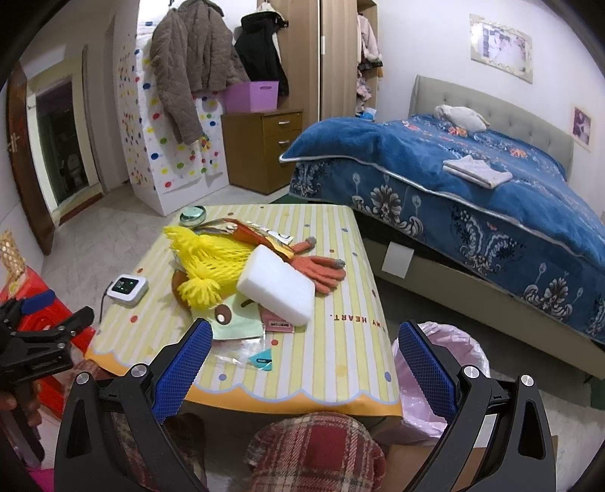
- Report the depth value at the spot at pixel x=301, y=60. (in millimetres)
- 1203 millimetres
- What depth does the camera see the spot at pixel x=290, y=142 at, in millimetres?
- 1521 millimetres
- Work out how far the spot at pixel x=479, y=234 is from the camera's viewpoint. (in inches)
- 18.3 inches
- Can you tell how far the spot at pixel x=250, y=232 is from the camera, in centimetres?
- 33.5 centimetres
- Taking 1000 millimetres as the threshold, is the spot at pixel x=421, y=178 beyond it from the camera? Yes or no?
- No
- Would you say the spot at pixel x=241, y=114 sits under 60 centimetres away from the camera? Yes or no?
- No
